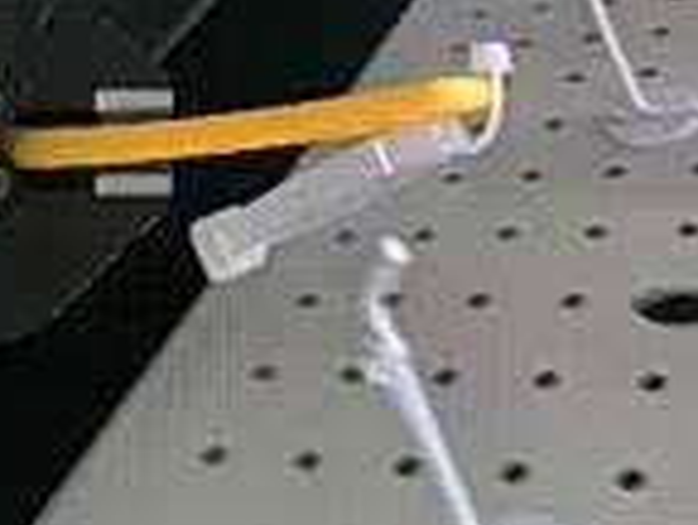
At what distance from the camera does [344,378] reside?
307 mm

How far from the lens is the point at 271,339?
33.0 cm

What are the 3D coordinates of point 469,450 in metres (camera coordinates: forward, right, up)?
(0.267, 0.031, -0.046)

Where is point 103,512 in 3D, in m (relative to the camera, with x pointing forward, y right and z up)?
(0.303, -0.061, -0.064)

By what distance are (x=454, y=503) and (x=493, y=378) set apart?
0.07 meters

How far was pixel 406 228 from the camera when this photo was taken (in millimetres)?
347

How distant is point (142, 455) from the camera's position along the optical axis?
0.31 m

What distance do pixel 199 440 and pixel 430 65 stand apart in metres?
0.19

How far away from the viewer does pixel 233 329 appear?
0.34 m

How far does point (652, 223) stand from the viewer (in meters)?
0.30

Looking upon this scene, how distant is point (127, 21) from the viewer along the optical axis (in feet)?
2.36

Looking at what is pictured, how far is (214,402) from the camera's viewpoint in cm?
31.9

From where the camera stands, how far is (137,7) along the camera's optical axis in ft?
2.38

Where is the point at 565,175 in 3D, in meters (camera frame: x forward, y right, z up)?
(0.336, 0.071, 0.028)

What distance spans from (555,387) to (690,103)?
0.399 ft
